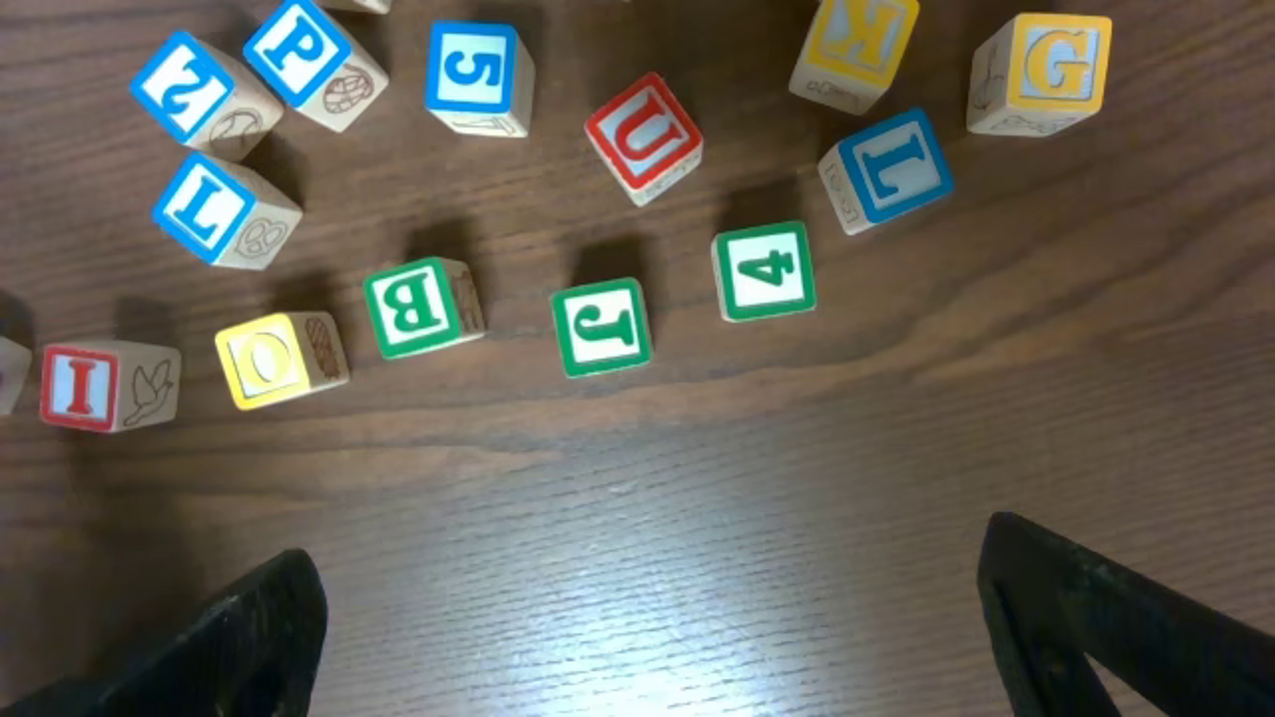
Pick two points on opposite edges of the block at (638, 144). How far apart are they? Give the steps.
Physical size ≈ 3.1 cm
Opposite edges: (608, 167), (683, 112)
Size in the image = √((683 - 608)² + (167 - 112)²) = 93 px
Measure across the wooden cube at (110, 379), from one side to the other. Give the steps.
Physical size ≈ 3.3 cm
Opposite edges: (110, 341), (110, 431)
Size in the image = 431 - 341 = 90 px
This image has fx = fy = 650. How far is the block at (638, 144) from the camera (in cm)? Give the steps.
Depth = focal length · physical size / size in the image = 650 · 3.1 / 93 = 21.7 cm
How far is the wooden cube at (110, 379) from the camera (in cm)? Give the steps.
Depth = focal length · physical size / size in the image = 650 · 3.3 / 90 = 23.8 cm
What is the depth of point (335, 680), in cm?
26.8
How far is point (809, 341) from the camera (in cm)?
24.6
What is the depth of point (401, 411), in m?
0.259
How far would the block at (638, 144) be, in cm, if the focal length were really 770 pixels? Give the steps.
Depth = focal length · physical size / size in the image = 770 · 3.1 / 93 = 25.7 cm
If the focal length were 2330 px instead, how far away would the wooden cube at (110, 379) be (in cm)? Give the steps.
Depth = focal length · physical size / size in the image = 2330 · 3.3 / 90 = 85.4 cm
